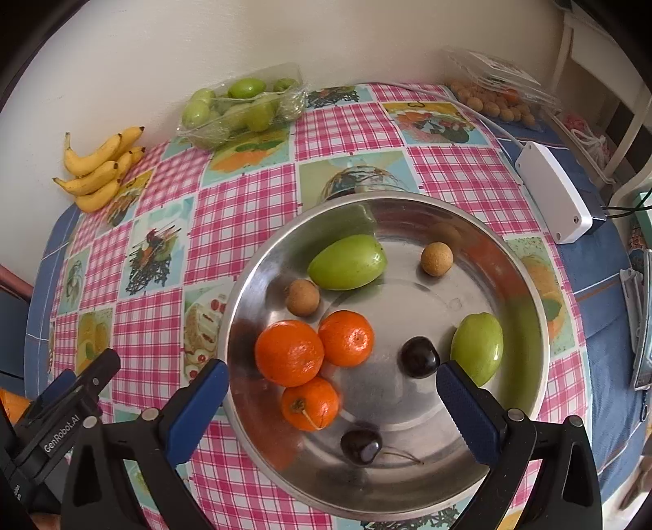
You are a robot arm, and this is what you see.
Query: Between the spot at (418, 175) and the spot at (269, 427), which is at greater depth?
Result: the spot at (418, 175)
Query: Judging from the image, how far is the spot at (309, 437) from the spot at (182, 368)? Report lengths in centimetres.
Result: about 12.7 cm
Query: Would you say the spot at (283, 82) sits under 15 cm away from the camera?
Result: nope
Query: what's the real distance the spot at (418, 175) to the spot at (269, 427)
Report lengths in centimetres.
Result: about 25.9 cm
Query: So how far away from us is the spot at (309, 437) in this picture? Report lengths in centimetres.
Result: about 15.8 cm
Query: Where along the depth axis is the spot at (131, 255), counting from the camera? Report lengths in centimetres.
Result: about 24.8 cm
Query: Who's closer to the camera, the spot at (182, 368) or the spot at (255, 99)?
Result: the spot at (182, 368)
